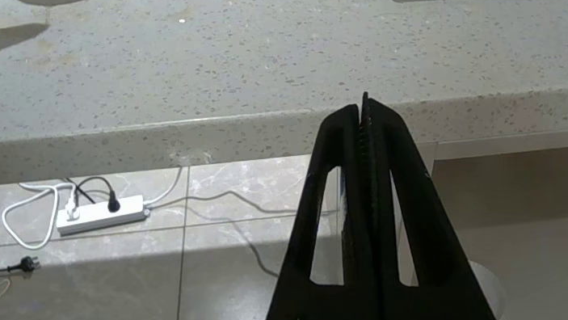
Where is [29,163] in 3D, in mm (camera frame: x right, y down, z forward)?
(-158, 2, 333)

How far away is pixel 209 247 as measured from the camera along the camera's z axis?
4.322 ft

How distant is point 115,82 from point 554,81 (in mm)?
296

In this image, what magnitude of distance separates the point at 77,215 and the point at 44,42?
3.644 feet

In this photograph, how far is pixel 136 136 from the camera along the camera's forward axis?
32.4 centimetres

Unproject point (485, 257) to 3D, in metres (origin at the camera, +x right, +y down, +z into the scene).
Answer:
(0.261, 0.126, 0.658)

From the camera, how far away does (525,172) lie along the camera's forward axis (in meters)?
0.752

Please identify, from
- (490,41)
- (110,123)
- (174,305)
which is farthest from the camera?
(174,305)

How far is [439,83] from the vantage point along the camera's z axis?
335 mm

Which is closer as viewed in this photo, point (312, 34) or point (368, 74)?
point (368, 74)

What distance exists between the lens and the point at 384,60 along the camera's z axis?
360mm

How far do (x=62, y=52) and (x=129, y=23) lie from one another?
2.22 inches

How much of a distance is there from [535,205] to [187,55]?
55.3 centimetres

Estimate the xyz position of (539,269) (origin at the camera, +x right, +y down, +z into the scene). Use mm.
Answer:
(327, 140, 645)

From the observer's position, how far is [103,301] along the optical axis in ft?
4.090

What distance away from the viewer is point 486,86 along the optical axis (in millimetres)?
329

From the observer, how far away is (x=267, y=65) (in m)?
0.365

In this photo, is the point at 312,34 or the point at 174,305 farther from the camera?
the point at 174,305

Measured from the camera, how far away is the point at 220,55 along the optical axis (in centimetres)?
37.8

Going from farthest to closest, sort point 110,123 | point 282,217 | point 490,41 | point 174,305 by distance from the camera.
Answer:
point 282,217 > point 174,305 > point 490,41 > point 110,123

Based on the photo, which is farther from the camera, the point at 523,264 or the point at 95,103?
the point at 523,264

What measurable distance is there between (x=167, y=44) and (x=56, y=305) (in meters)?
1.052

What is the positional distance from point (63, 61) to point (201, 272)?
948 mm
